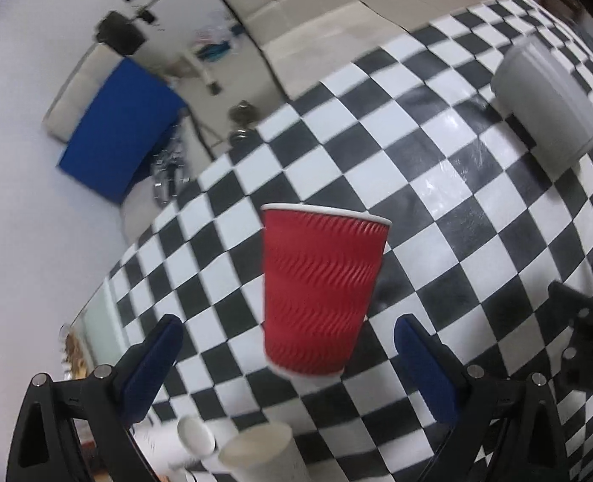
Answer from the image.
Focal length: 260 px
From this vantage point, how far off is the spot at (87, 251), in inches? ~25.5 inches
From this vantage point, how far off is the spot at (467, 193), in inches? ~7.5 inches
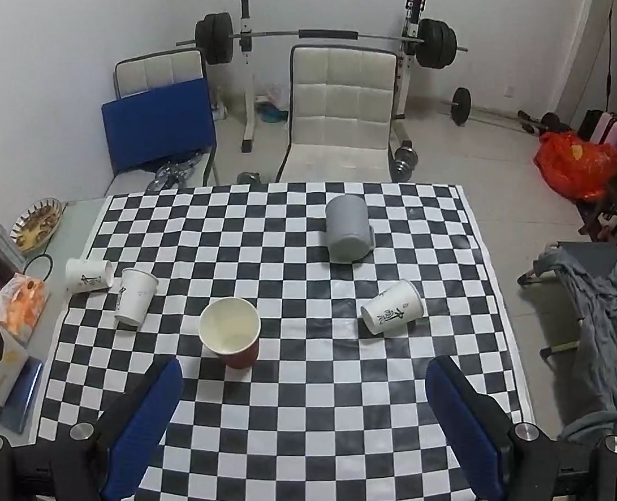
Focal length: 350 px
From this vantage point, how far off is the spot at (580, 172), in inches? ~69.1 inches
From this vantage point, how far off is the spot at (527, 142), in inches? ~94.8 inches
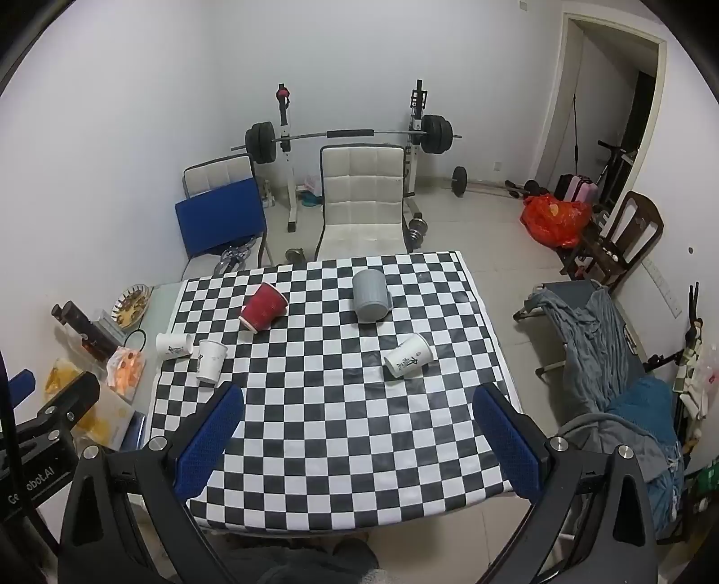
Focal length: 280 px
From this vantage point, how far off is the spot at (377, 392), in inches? ~23.2 inches
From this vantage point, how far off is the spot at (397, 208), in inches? ~54.3 inches
